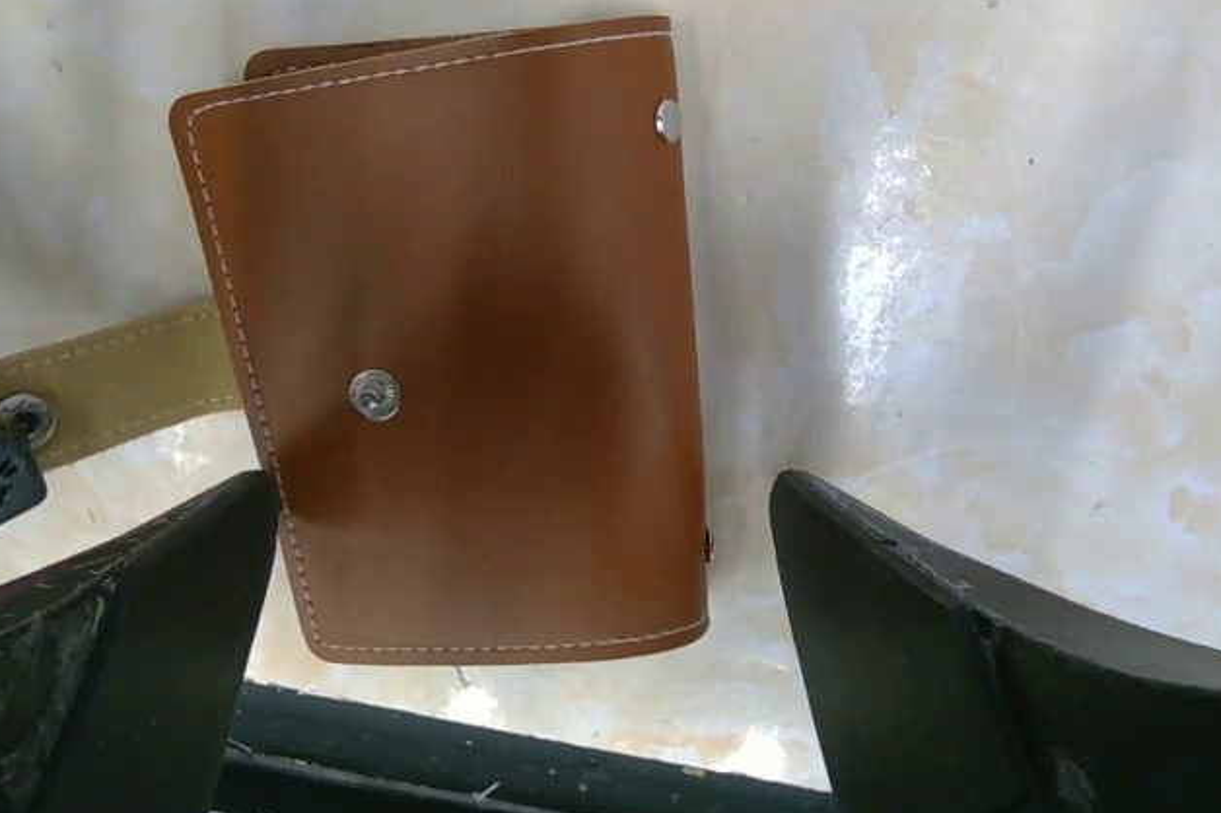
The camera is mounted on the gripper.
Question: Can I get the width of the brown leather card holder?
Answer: approximately 7.6 centimetres

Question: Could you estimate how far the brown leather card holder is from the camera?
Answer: approximately 13.4 centimetres

